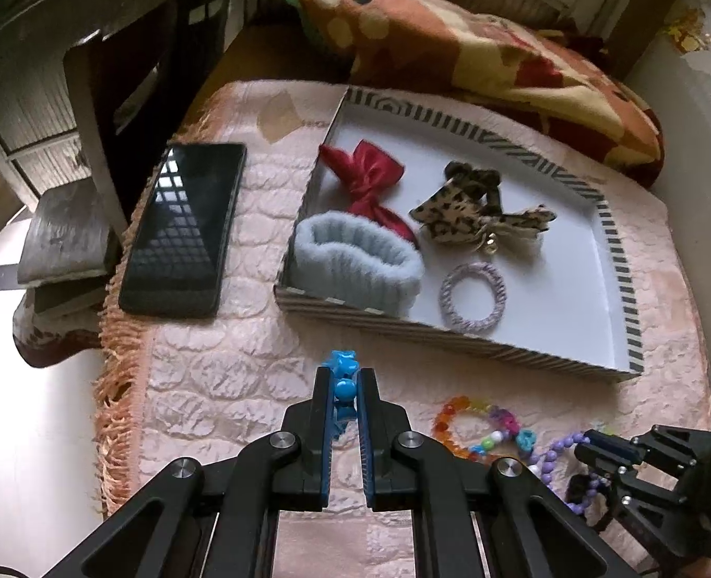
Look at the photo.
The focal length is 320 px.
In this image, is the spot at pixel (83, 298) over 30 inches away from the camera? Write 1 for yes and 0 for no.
0
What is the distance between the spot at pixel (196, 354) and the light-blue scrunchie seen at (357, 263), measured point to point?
11.2 centimetres.
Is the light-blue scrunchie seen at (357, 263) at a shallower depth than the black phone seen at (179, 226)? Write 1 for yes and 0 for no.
1
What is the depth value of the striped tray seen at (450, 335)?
18.4 centimetres.
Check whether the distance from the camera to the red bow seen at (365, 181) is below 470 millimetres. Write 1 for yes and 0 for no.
1
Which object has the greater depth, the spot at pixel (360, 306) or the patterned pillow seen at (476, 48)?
The patterned pillow seen at (476, 48).
